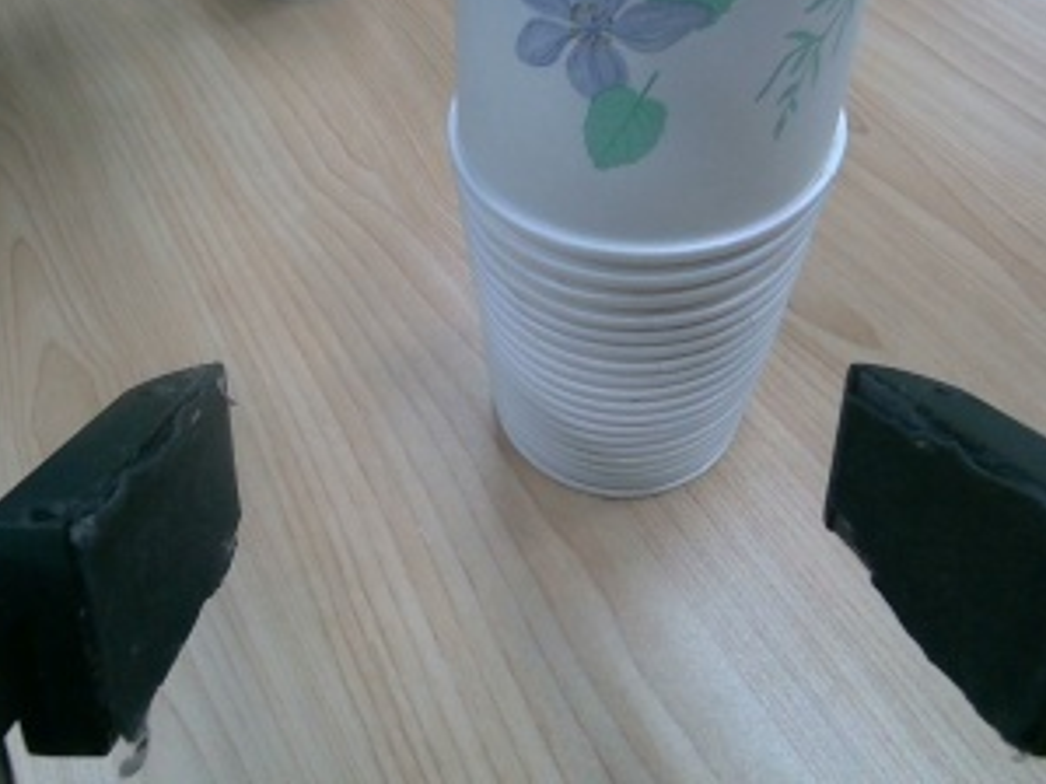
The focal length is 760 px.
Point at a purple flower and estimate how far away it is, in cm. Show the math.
Position in the image: (582, 22)
Edge pixels: (529, 21), (708, 21)
Apparent span = 708 − 529 = 179 px
True span ≈ 2.4 cm
Depth = focal length × true span / apparent span = 760 × 2.4 / 179 = 10.2 cm
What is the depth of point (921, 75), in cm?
28.2
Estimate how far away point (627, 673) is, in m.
0.18
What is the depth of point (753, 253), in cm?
13.0
